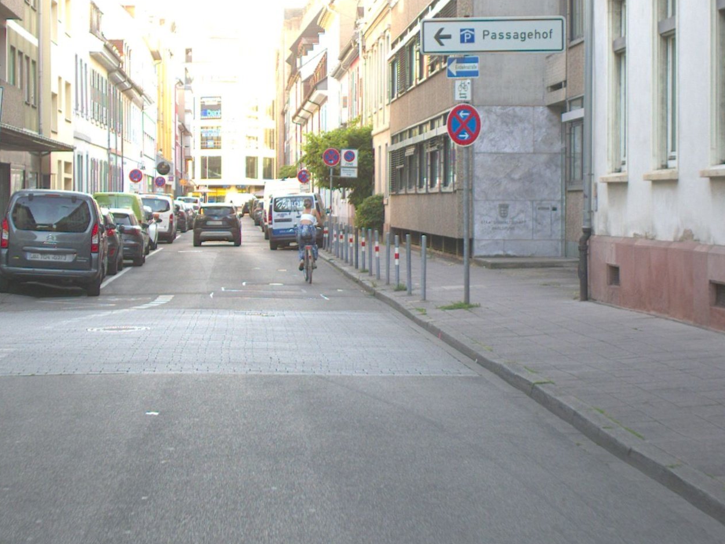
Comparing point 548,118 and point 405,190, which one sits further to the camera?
point 405,190

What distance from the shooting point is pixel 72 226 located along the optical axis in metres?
33.5

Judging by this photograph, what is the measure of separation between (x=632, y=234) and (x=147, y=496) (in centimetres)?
1744

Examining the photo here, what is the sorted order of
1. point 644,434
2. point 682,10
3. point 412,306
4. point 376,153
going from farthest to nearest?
point 376,153
point 412,306
point 682,10
point 644,434

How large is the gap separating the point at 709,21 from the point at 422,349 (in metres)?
5.05

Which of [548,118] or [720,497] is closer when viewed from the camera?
[720,497]

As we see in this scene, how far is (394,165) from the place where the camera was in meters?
75.8

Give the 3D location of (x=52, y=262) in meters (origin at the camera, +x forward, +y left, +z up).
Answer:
(33.45, 5.24, 0.15)

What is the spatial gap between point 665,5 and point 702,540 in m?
16.3

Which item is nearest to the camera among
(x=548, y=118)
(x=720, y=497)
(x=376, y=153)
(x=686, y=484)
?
(x=720, y=497)

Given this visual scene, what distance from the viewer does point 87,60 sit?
71859mm

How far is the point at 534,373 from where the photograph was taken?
17234mm

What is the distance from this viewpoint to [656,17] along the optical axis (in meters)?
25.2

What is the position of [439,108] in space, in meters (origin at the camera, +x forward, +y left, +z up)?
(55.84, -2.16, 4.57)

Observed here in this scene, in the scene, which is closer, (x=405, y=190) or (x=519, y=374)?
(x=519, y=374)

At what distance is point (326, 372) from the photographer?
1838cm

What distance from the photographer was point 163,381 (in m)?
17.0

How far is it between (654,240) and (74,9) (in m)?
43.3

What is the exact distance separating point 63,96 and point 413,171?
11.5 meters

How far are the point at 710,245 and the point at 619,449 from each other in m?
9.46

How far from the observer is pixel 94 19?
3059 inches

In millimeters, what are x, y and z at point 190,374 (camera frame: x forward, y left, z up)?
(17683, 1533, -907)

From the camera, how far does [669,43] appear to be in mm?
24369
